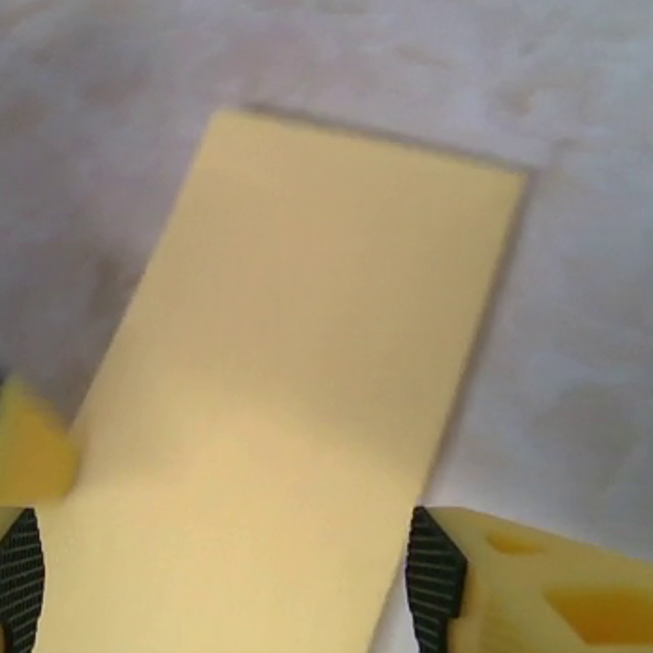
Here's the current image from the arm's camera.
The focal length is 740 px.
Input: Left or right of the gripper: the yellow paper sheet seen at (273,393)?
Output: right
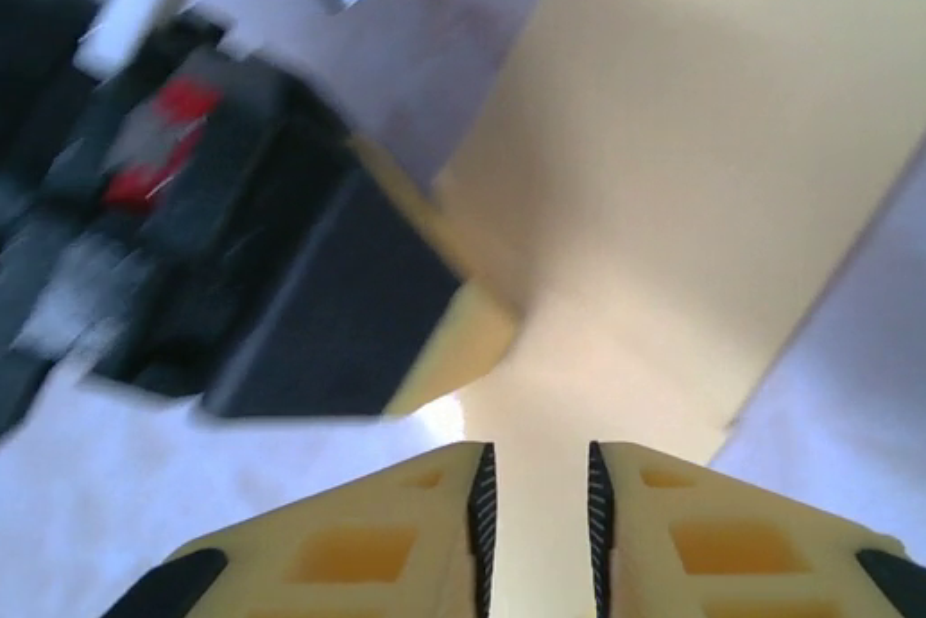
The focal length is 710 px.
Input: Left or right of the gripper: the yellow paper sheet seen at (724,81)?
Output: right
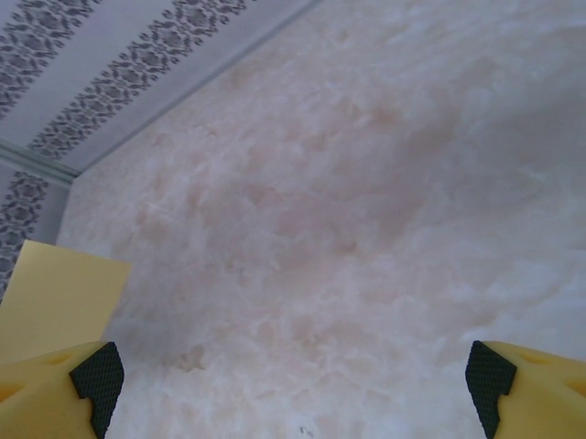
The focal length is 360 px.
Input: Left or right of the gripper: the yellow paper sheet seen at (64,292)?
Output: left
